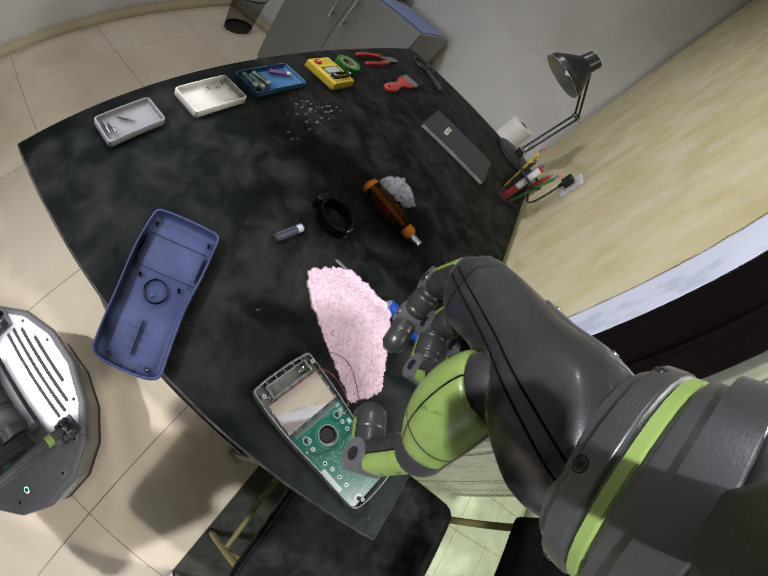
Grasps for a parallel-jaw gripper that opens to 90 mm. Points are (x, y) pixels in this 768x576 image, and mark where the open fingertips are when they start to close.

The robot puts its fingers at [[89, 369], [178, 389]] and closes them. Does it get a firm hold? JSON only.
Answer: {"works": false, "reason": "slips"}

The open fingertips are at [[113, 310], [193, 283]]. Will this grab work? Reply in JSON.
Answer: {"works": false, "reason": "finger_hits_object"}

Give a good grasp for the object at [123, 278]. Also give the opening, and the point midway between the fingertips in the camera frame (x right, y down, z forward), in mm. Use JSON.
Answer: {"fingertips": [[118, 273], [194, 307]], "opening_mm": 90, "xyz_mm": [-228, 3, 285]}

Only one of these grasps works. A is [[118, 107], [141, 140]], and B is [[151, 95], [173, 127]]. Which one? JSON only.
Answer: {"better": "A", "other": "slips"}

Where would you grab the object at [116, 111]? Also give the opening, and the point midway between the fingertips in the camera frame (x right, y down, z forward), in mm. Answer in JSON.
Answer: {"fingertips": [[95, 138], [141, 121]], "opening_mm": 71, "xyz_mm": [-345, -206, 310]}

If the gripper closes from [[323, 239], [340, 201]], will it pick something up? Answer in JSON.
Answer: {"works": true}

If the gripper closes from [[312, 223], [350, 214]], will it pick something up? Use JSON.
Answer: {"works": true}

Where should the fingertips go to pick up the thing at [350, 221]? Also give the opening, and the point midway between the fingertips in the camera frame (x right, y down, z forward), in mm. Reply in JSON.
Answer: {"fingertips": [[303, 216], [360, 226]], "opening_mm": 89, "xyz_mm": [-70, -92, 457]}

